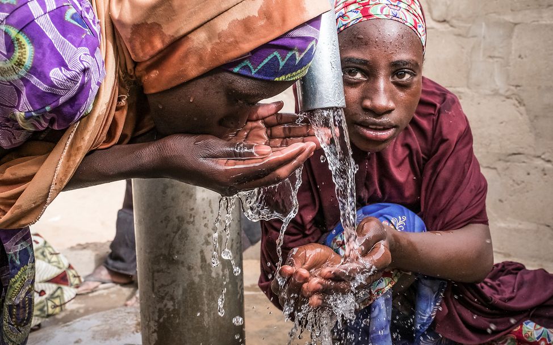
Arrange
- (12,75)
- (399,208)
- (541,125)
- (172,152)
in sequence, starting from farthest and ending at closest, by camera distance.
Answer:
(541,125) → (399,208) → (172,152) → (12,75)

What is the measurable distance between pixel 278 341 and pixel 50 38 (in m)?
1.91

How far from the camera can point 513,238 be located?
133 inches

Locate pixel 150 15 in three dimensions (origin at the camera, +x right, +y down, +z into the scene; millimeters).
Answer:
(-288, -359, 1347)

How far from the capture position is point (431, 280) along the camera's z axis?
2143mm

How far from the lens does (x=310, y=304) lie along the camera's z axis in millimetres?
1696

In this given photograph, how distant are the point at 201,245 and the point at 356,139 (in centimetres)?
71

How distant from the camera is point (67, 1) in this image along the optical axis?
4.06ft

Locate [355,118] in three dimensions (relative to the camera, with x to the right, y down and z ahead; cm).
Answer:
(26, -18, 198)

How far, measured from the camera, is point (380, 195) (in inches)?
86.6

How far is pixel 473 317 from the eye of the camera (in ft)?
7.23

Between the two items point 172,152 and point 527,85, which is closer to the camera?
point 172,152

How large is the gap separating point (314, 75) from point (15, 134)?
0.78 m

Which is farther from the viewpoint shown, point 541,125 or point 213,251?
point 541,125

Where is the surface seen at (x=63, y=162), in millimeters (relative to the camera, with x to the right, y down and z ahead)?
(-502, -23, 1396)

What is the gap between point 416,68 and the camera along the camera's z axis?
199 centimetres

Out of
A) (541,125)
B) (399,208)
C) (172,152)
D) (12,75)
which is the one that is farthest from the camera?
(541,125)

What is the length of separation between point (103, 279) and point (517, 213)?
250 centimetres

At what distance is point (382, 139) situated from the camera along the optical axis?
1.98 m

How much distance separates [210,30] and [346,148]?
0.79 meters

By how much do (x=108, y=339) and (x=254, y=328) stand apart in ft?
2.23

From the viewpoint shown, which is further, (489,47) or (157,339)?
(489,47)

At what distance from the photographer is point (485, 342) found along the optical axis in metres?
2.24
